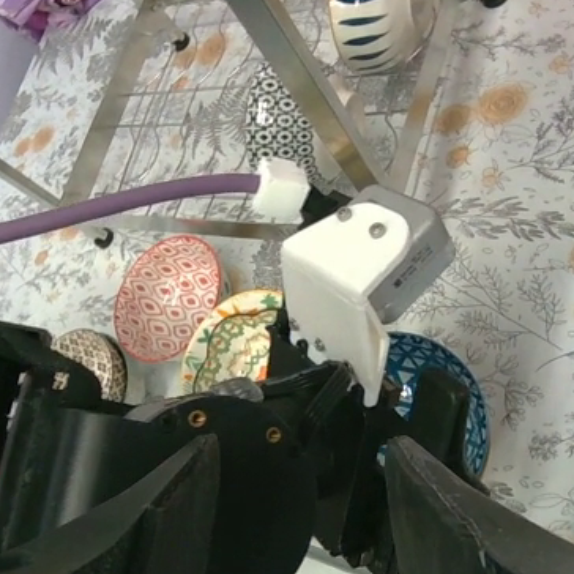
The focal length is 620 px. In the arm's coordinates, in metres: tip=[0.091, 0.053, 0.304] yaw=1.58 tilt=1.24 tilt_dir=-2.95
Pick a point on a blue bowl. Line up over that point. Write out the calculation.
Blue bowl: pixel (413, 354)
Going straight down, the gripper lands at: (522, 509)
Gap right in the picture ~ -0.038 m
Gap up in the picture ~ 0.086 m
Picture right, in the arm's axes = (cos(yaw), sin(yaw)) = (cos(1.58), sin(1.58)) = (-0.009, 1.000)
Picture up, in the arm's axes = (-sin(yaw), cos(yaw)) = (-1.000, -0.009)
Move = gap right * picture right + gap up * picture up = -0.038 * (-0.009, 1.000) + 0.086 * (-1.000, -0.009) = (-0.086, -0.039) m
New position = tip + move = (0.091, 0.053) + (-0.086, -0.039) = (0.005, 0.014) m
Length of the move = sqrt((-0.086)**2 + (-0.039)**2) = 0.094 m
Lined up before the move (within 0.02 m)? 0.094 >= 0.02, so no
